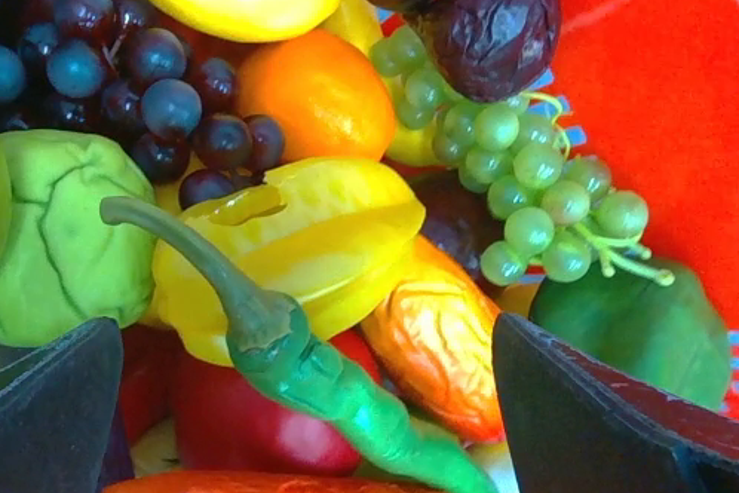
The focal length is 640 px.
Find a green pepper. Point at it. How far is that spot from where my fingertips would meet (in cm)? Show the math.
Where the fingertips would meet: pixel (304, 333), depth ~ 14.9 cm
Green pepper: pixel (291, 366), depth ~ 16.7 cm
Ahead = object depth - fingertip depth = 16.7 - 14.9 = 1.8 cm
Right of the fingertips ~ -0.4 cm
Down from the fingertips ~ 1.1 cm
Total distance = sqrt(ahead**2 + right**2 + down**2) = sqrt(1.8**2 + (-0.4)**2 + 1.1**2) = 2.1 cm
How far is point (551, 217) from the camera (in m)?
0.252
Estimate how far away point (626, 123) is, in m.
0.250
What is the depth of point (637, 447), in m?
0.082
